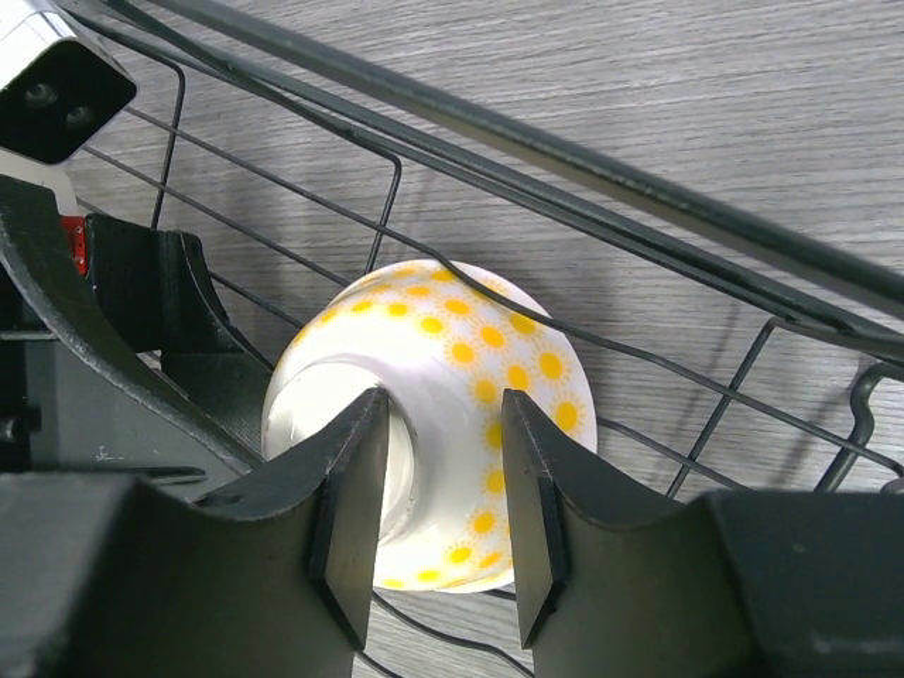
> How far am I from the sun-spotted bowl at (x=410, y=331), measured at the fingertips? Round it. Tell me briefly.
Right now, the sun-spotted bowl at (x=410, y=331) is 1 in from the gripper tips.
